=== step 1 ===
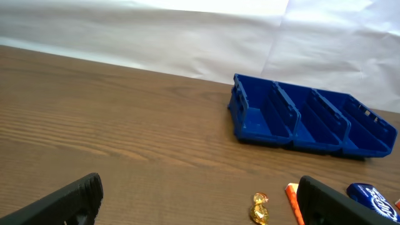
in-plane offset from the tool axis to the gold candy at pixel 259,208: 7.7cm to the right, 15.5cm down
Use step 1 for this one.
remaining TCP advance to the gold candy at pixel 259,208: 11.5cm
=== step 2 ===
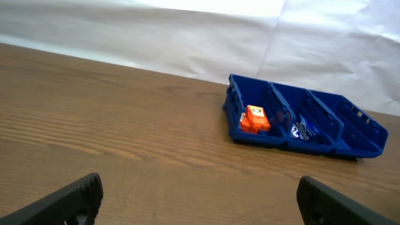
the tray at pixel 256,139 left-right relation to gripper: right
